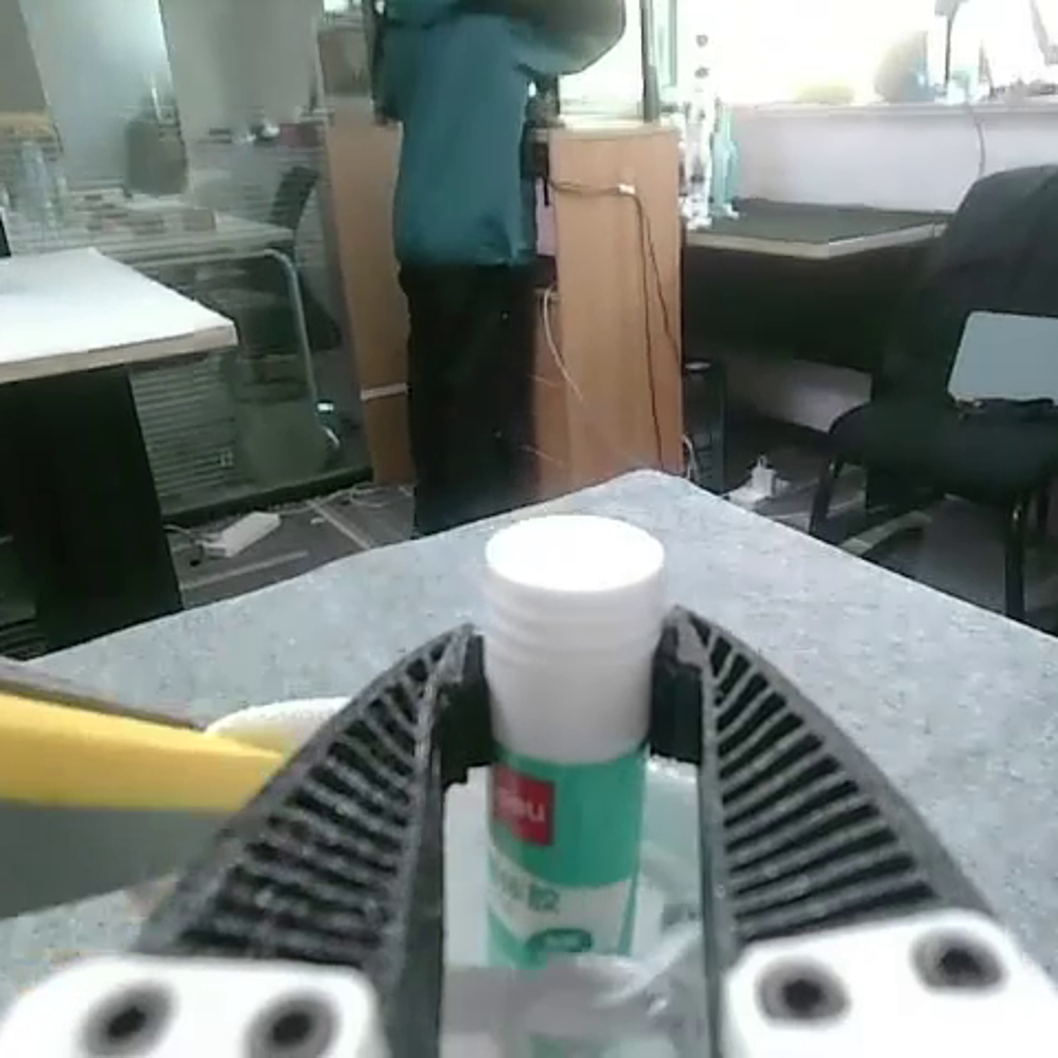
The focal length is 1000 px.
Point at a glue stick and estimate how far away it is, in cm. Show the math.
Pixel: (576, 600)
Edges: (497, 741), (644, 741)
Size in pixels = 644 - 497 = 147 px
Actual size: about 1.8 cm
Distance from the camera = focal length * actual size / size in pixels = 1000 * 1.8 / 147 = 12.2 cm
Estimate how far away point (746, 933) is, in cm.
8.2
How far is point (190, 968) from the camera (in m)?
0.074
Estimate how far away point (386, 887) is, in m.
0.088
